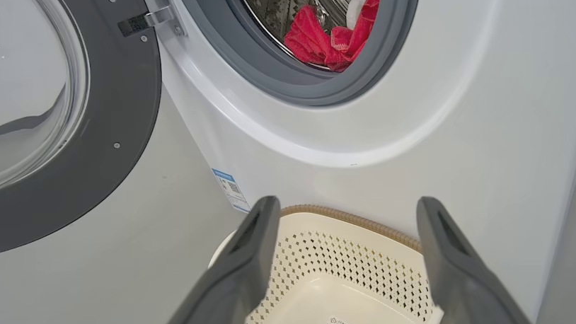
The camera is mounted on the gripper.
Question: farther from camera: pixel x=456, y=197 than pixel x=311, y=64? Answer yes or no.
Answer: No

Question: how far is pixel x=534, y=160 from pixel x=456, y=197 in real life
No need to be exact.
Answer: 4in

Question: Not the pixel distance, the real one: how far is pixel x=311, y=64 from pixel x=427, y=155? No need to be exact.
Answer: 9in

Question: Which lies at the greater depth: pixel x=534, y=160 or pixel x=423, y=182?
Answer: Pixel x=423, y=182

